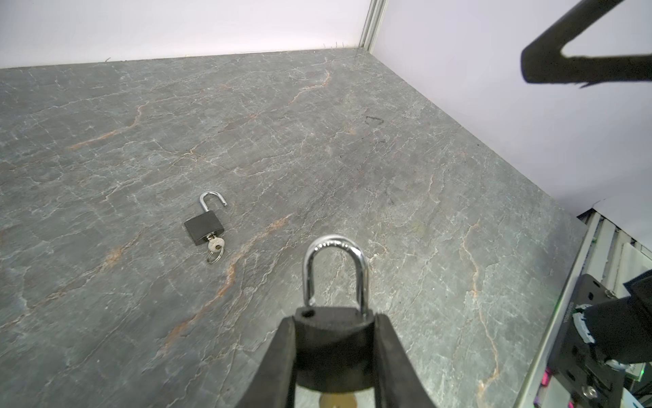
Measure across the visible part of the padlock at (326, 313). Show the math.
Actual size ≈ 3.1 cm
Edges: (295, 313), (373, 313)
Apparent size = 373 − 295 = 78 px
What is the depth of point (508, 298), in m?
0.31
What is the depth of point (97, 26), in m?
0.38
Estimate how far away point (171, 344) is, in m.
0.20
